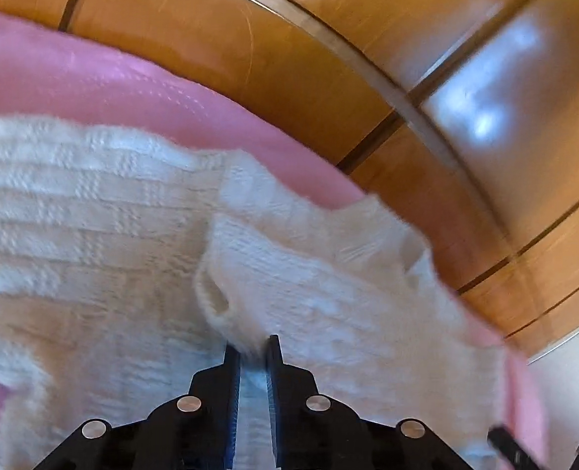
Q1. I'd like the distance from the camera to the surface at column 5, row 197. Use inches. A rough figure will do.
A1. 4

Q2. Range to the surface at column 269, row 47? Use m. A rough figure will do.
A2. 0.27

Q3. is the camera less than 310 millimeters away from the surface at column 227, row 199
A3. yes

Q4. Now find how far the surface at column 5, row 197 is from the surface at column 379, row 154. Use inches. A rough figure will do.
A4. 14

